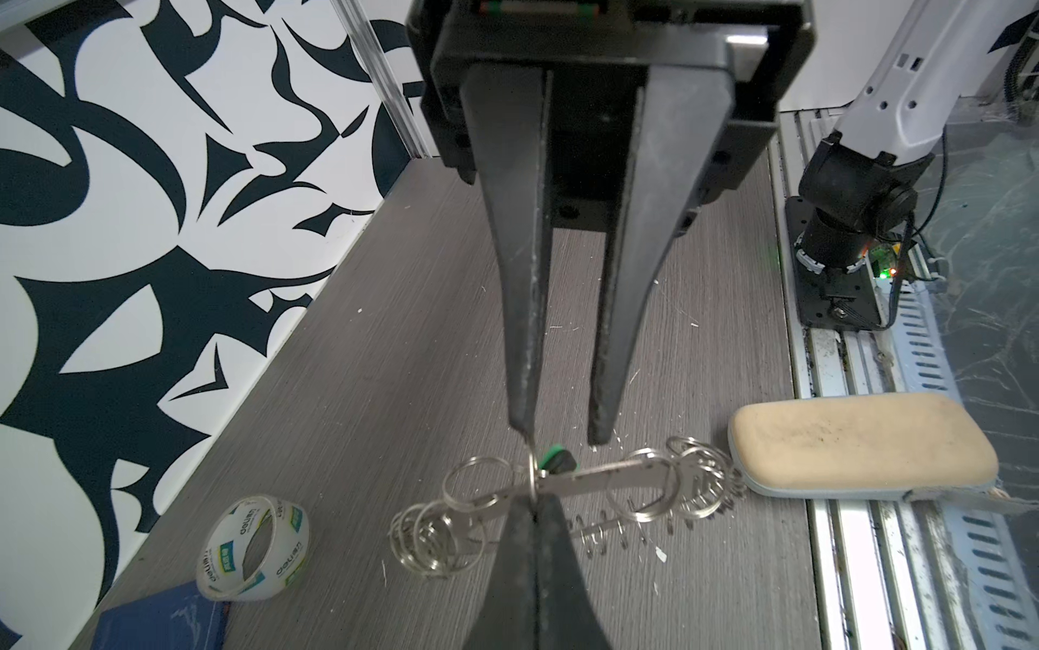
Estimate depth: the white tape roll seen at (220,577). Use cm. 37.0 centimeters
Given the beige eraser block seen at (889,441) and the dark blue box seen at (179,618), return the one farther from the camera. the dark blue box
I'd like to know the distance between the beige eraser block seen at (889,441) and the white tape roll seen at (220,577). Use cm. 62.9 centimeters
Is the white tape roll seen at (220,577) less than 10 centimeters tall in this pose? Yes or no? yes
